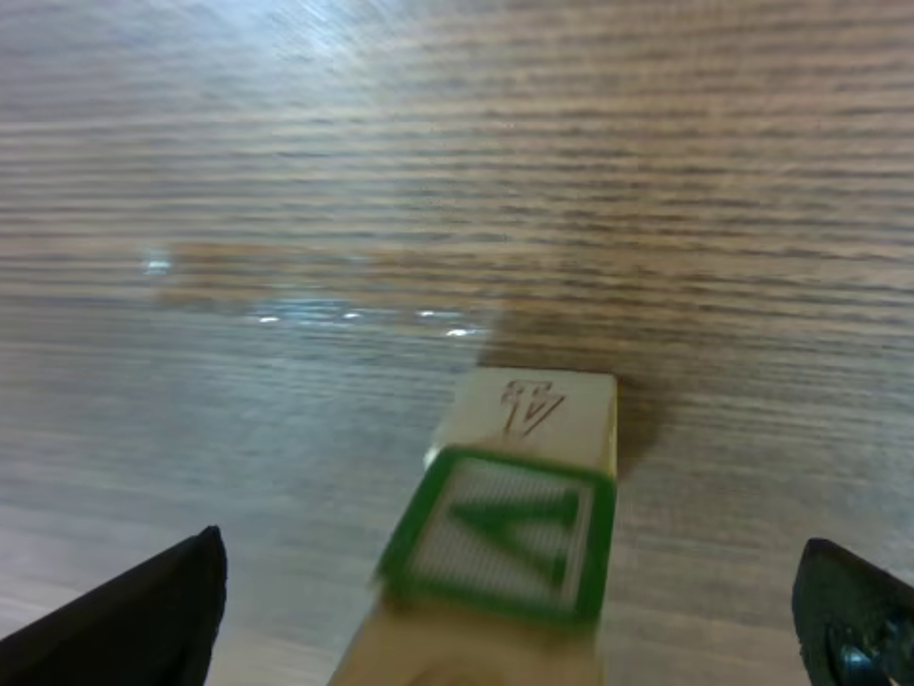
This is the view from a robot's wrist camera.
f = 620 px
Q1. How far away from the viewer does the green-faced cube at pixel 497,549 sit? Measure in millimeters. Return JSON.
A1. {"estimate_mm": 87}

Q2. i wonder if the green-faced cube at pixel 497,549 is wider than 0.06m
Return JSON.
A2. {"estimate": false}

